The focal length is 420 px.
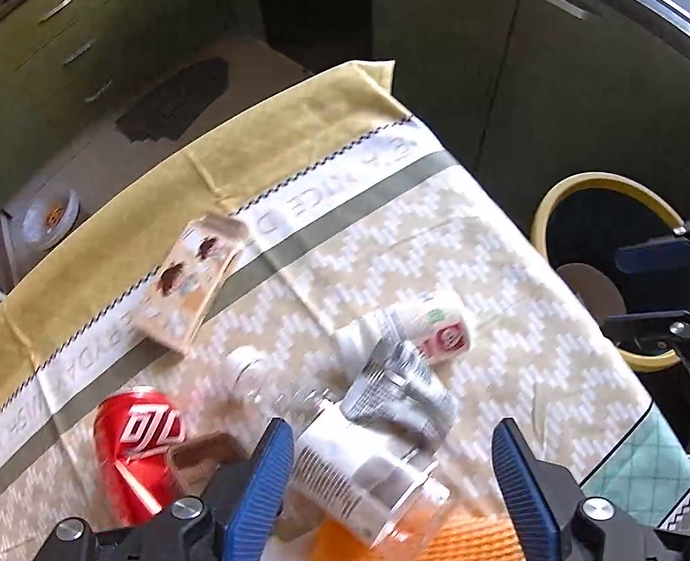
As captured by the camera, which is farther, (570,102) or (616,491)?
(570,102)

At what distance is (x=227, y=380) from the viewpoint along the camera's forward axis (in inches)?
10.87

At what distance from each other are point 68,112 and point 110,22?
39.1cm

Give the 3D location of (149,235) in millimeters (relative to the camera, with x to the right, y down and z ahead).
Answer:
(-180, -45, 353)

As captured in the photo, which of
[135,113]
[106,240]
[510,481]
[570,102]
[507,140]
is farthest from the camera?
[135,113]

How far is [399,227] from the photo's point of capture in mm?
342

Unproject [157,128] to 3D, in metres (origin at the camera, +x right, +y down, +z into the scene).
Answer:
(-0.750, -0.615, 1.469)

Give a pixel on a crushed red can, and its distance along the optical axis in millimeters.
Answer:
(138, 451), 227 millimeters

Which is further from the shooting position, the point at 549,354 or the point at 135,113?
the point at 135,113

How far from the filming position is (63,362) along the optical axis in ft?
1.041

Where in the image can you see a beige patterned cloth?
[518, 288]

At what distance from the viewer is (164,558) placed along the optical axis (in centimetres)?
6.2

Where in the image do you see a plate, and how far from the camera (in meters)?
[49,213], 1.163 meters

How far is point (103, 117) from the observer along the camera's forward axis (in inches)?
57.98

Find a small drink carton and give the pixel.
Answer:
[440, 329]

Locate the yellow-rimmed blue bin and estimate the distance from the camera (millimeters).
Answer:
(588,229), 457 millimeters

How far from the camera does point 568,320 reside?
0.973 ft

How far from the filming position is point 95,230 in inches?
13.49

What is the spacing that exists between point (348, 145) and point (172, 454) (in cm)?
29.9

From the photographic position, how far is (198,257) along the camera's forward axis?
0.329 m

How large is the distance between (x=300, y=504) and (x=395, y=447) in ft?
0.315

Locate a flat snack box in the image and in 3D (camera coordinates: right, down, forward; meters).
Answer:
(192, 281), at (-0.122, -0.001, 0.320)

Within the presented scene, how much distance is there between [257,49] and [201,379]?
1.698 m
